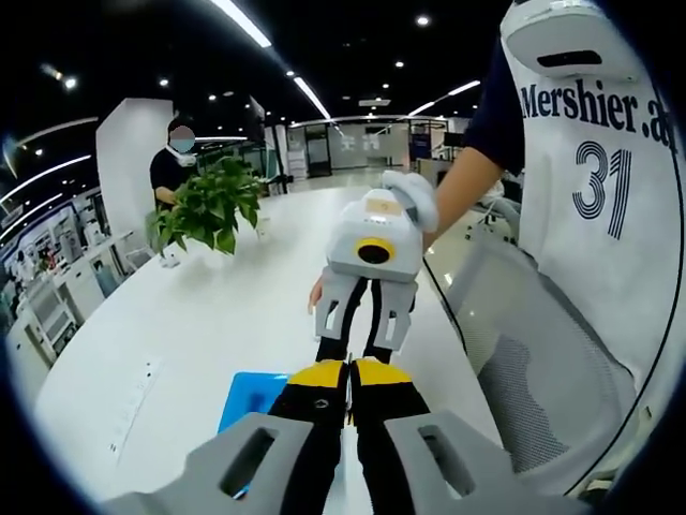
Q: Would the potted plant @ (x=204, y=209) be more than 10 in from the camera in this shot? Write 1 for yes and 0 for no.
A: 1
Q: Quick one: depth of point (x=207, y=397)?
A: 10.3 in.
Q: Which of point (x=227, y=313) and point (x=244, y=215) is at the greater distance from the camera?
A: Point (x=244, y=215).
